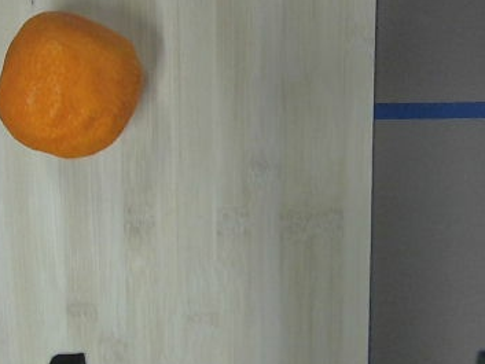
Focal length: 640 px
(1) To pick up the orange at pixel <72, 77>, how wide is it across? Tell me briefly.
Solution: Approximately 6.8 centimeters.
